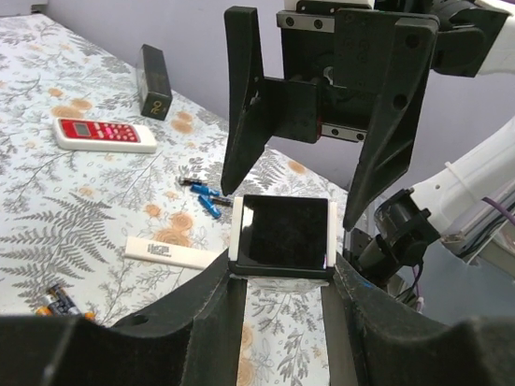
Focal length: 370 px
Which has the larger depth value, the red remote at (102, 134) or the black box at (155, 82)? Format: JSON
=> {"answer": "black box"}
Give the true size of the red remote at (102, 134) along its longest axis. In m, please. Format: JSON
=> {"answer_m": 0.133}
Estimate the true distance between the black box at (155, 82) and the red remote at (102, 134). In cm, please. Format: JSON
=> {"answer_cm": 16.4}
